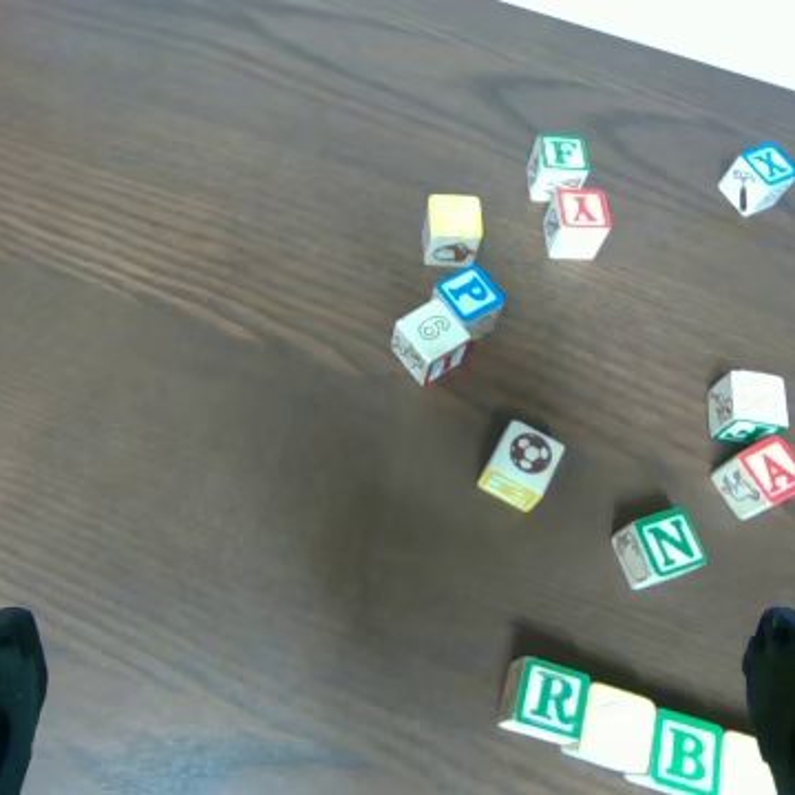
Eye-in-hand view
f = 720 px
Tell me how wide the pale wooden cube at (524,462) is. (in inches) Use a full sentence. To fit around the pale wooden cube at (524,462), the fingers should spread 1.2 in.
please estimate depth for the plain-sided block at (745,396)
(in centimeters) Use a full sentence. In this image, the depth of the plain-sided block at (745,396) is roughly 38.3 cm.
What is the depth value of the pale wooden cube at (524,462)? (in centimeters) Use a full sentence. The range from the camera to the pale wooden cube at (524,462) is 35.4 cm.
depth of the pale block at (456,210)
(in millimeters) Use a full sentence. The pale block at (456,210) is at a depth of 419 mm.
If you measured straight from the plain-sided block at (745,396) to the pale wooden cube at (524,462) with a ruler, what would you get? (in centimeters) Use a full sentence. Taking depth into account, the plain-sided block at (745,396) and the pale wooden cube at (524,462) are 13.1 cm apart.
